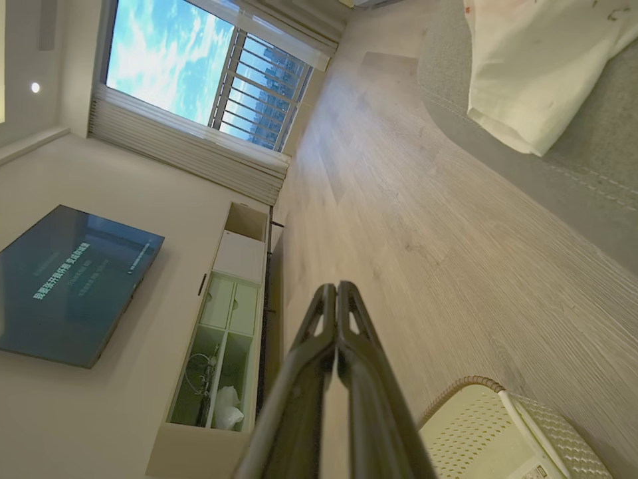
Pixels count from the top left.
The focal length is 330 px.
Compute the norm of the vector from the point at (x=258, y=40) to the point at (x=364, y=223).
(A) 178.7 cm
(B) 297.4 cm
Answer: B
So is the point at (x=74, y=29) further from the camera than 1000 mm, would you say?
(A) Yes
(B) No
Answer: A
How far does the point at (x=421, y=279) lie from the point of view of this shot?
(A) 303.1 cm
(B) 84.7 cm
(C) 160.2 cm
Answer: B
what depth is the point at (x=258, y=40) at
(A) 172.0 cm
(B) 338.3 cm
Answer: B
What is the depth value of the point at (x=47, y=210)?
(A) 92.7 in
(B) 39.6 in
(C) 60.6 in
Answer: A
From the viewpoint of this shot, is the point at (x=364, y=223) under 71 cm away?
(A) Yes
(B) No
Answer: B
